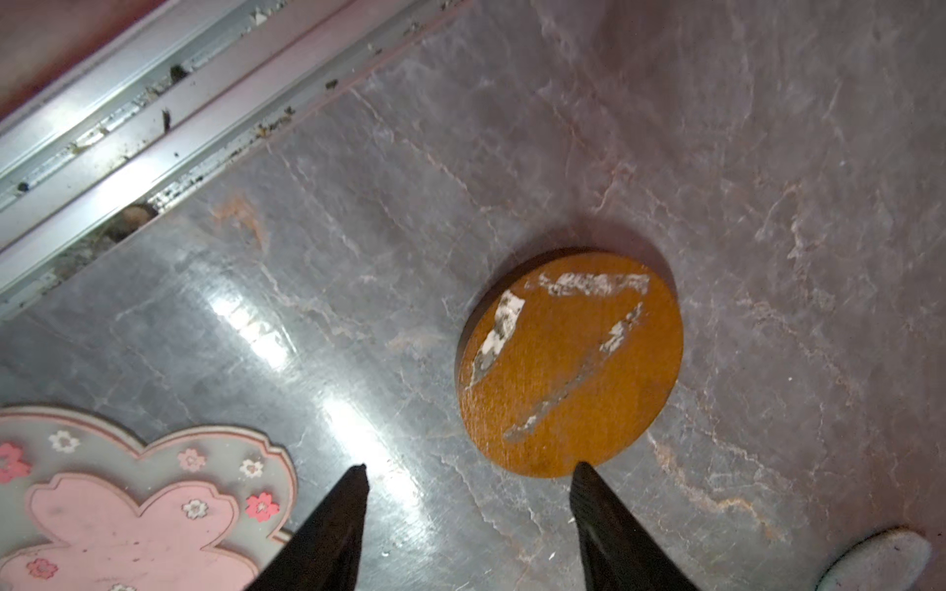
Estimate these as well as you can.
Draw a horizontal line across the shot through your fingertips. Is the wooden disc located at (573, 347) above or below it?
In the shot, the wooden disc located at (573, 347) is above the fingertips.
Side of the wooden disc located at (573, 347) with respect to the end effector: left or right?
To reach the wooden disc located at (573, 347), the hand has to go right.
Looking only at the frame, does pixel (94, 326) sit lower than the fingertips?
No.
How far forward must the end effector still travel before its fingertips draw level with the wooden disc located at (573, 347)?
Counting only the direction the gripper points, the wooden disc located at (573, 347) is ahead of the jaw tips by 60 mm.
